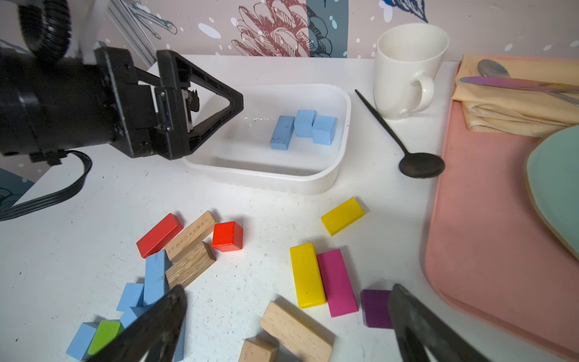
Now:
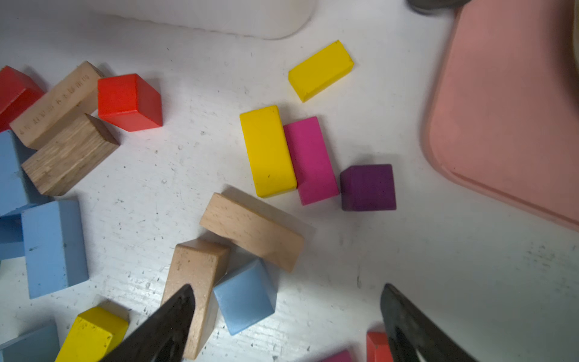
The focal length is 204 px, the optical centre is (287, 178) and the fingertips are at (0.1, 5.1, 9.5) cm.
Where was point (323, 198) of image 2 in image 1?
[346, 313]
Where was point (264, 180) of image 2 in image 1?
[303, 296]
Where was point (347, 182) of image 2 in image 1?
[362, 302]
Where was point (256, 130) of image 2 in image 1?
[299, 260]
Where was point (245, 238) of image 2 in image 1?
[289, 340]
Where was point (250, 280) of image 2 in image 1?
out of view
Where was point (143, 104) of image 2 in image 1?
[235, 238]
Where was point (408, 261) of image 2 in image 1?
out of view
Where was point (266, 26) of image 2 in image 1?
[307, 189]
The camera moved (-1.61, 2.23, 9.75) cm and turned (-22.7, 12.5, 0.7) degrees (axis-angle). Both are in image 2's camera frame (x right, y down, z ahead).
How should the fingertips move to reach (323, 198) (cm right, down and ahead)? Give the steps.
In image 1: (346, 313)
Lens distortion: small
Without the rotation = (346, 313) rotated by (22.7, -12.5, -0.7) degrees = (295, 214)
Parallax in x = 295 - 323 = -28 px
Pixels from centre = 295 - 287 = 8 px
Depth = (focal length * move right - pixels from centre * move ahead) / parallax = (204 * (-1.61) - 8 * 9.75) / (-28) = (-328.44 - 78) / (-28) = -406.44 / (-28) = 14.5 cm
Right of the camera = (x - centre x) * depth / focal length = (323 - 287) * 14.5 / 204 = 2.6 cm
Down from the camera = (y - centre y) * depth / focal length = (198 - 178) * 14.5 / 204 = 1.4 cm
From the fingertips = (right, down, depth) - fingertips = (2.6, 1.4, 14.5) - (0.1, 5.1, 9.5) = (2.5, -3.7, 5.0) cm
Between the fingers? no
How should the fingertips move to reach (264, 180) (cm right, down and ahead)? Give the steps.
In image 1: (303, 296)
Lens distortion: small, but non-square pixels can throw off triangulation
Estimated depth ~ 13.9 cm
Right of the camera = (x - centre x) * depth / focal length = (264 - 287) * 13.9 / 204 = -1.6 cm
Down from the camera = (y - centre y) * depth / focal length = (180 - 178) * 13.9 / 204 = 0.1 cm
From the fingertips = (right, down, depth) - fingertips = (-1.6, 0.1, 13.9) - (0.1, 5.1, 9.5) = (-1.7, -5.0, 4.4) cm
Between the fingers? no
